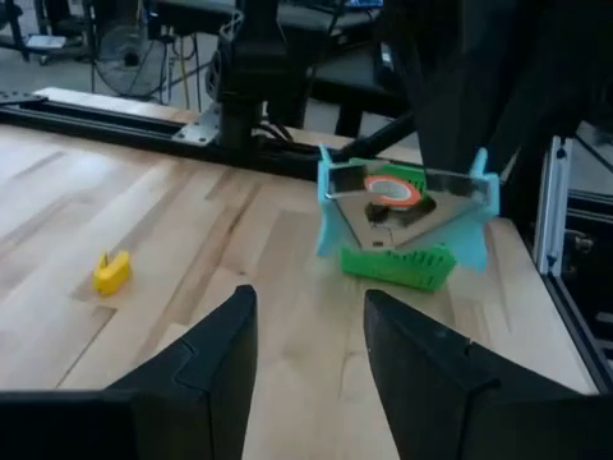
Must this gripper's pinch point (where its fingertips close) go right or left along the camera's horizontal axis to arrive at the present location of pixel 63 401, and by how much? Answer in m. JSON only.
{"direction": "left", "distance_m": 0.022}

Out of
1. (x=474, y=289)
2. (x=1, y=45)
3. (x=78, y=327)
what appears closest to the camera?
(x=78, y=327)

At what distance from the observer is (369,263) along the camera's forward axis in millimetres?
375

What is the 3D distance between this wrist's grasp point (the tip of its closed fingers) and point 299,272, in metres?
0.272

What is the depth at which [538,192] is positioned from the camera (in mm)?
490

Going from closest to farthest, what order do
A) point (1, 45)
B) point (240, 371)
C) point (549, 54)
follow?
point (240, 371) → point (549, 54) → point (1, 45)

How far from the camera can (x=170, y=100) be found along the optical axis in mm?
2622

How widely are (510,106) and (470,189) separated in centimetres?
3.1

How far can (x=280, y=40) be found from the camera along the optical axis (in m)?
0.464

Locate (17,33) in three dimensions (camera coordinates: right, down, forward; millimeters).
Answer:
(-2220, -1506, 2992)

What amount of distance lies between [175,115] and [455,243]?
0.586m

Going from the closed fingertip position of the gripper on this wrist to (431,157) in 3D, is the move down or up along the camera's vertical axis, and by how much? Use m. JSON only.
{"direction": "up", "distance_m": 0.044}

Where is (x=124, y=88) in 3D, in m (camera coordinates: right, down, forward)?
(-1.227, -0.950, 2.694)

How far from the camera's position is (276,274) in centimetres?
37.6

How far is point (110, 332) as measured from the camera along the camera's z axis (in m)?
0.293

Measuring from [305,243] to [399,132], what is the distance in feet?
0.606

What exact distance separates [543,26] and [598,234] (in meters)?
0.491

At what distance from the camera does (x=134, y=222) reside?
407 millimetres

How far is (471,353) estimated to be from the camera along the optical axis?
0.073m

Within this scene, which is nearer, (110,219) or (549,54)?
(549,54)

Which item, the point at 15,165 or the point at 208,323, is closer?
the point at 208,323

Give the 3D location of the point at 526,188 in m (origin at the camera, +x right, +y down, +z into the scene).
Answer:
(0.256, -0.048, 0.502)

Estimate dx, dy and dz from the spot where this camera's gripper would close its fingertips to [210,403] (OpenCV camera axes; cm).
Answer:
(-1.6, 0.5, -5.1)

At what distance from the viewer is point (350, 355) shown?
0.311 m

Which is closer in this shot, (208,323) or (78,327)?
(208,323)

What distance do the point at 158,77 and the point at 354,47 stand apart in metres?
2.107

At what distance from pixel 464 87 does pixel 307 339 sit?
0.762ft
